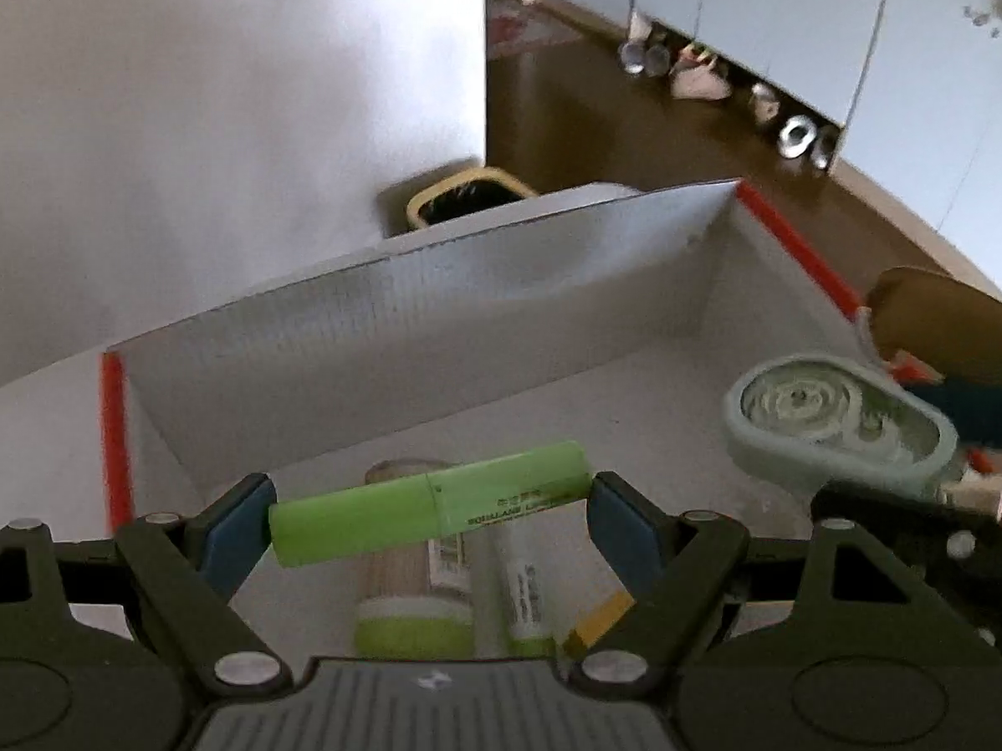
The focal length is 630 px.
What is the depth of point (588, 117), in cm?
184.2
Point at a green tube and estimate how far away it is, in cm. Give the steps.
Location: (472, 495)
Edge pixels: (272, 538), (589, 471)
Apparent size = √((589 − 272)² + (538 − 471)²) = 324 px
Real size ≈ 7.3 cm
Depth = focal length × real size / apparent size = 630 × 7.3 / 324 = 14.2 cm
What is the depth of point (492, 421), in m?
0.290
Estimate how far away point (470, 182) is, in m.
1.150
